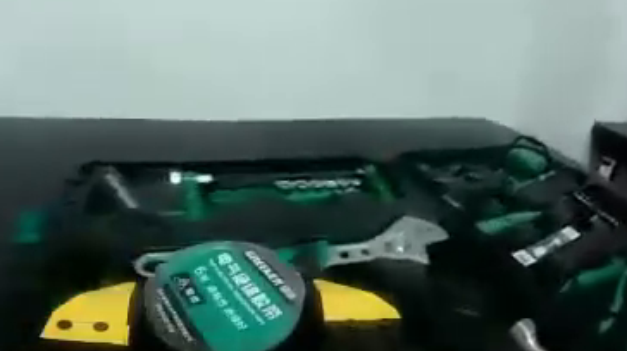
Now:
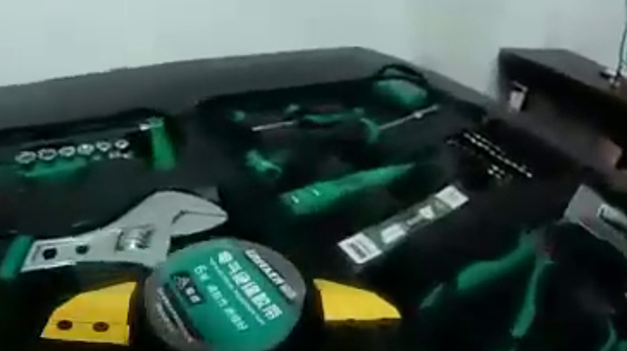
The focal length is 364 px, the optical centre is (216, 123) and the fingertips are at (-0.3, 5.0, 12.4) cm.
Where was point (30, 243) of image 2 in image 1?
[327, 246]
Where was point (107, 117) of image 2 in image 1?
[328, 161]
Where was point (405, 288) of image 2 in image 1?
[552, 280]
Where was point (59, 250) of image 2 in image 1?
[349, 252]
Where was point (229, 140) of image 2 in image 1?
[428, 186]
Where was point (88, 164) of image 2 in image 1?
[333, 194]
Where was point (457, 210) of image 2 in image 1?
[574, 241]
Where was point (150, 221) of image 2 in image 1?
[404, 235]
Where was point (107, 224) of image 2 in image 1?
[374, 236]
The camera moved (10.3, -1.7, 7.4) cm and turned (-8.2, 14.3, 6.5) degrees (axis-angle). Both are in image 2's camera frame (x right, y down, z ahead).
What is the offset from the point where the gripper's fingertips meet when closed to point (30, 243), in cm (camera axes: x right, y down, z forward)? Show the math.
Match in image 1: (327, 246)
Lens distortion: too large to triangulate
Depth ≈ 14.5 cm
Right of the camera ≈ -8.6 cm
Down from the camera ≈ 5.5 cm
From the fingertips = (right, down, depth) − fingertips = (-8.6, 5.5, 14.5) − (-0.3, 5.0, 12.4) = (-8.3, 0.5, 2.1) cm
Would the fingertips close on that exact spot? no
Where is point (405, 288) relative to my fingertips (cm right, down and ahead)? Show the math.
Match in image 1: (552, 280)
Lens distortion: too large to triangulate
Depth ≈ 13.0 cm
Right of the camera ≈ 8.2 cm
Down from the camera ≈ 7.1 cm
From the fingertips = (right, down, depth) − fingertips = (8.2, 7.1, 13.0) − (-0.3, 5.0, 12.4) = (8.5, 2.1, 0.6) cm
Would the fingertips close on that exact spot? no
